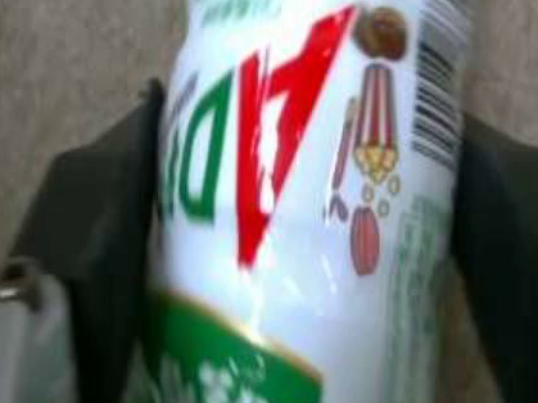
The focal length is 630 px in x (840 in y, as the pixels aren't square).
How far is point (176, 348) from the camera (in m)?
0.101
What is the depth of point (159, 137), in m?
0.116
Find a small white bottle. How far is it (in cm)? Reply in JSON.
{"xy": [313, 122], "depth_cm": 9.8}
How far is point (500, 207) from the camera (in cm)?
10.0
